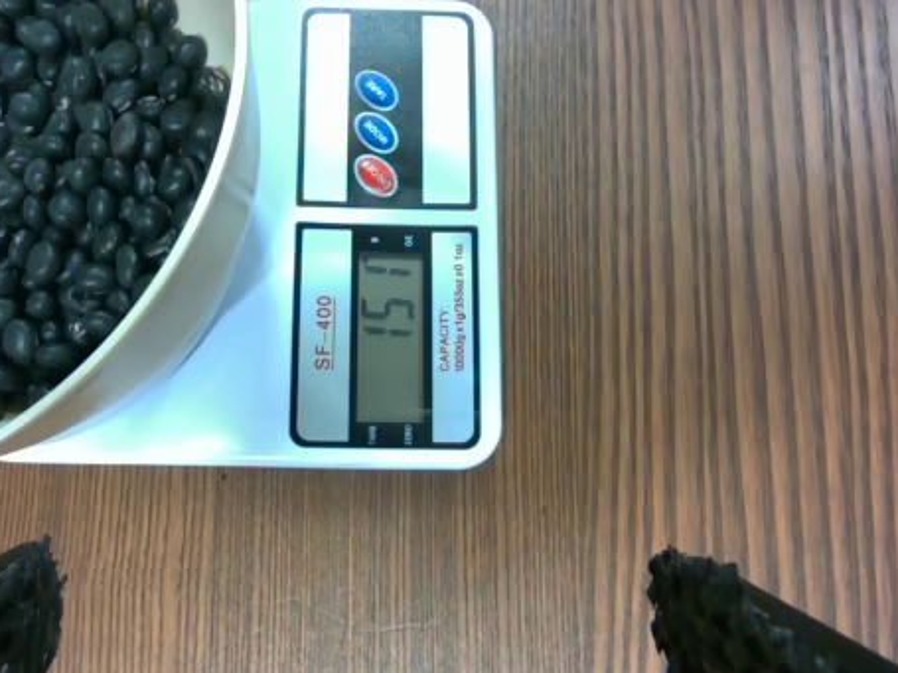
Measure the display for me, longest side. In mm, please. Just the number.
51
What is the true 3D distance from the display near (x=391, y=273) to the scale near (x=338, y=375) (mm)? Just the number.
35
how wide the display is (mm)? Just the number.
21
